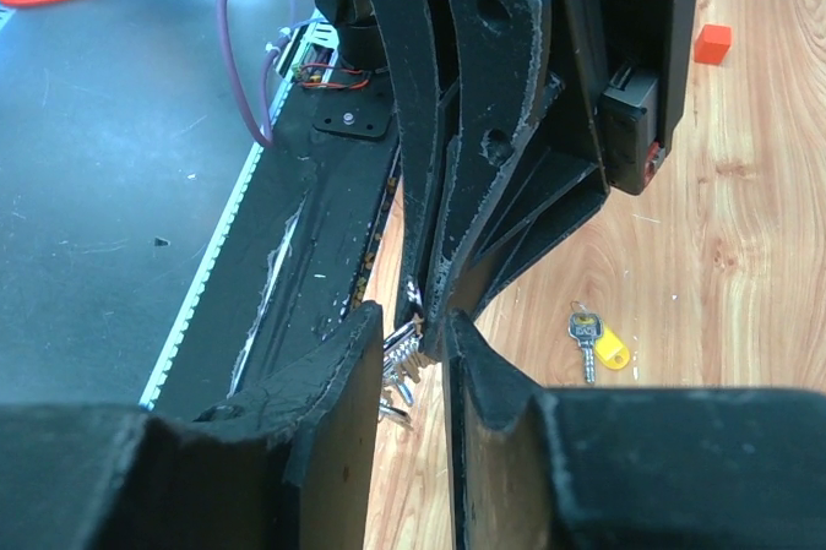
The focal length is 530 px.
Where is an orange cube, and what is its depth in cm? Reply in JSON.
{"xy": [713, 42], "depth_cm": 49.3}
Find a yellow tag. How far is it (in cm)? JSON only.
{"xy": [612, 349], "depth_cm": 38.7}
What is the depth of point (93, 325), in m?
0.411
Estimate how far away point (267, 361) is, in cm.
39.5
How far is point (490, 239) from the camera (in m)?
0.156
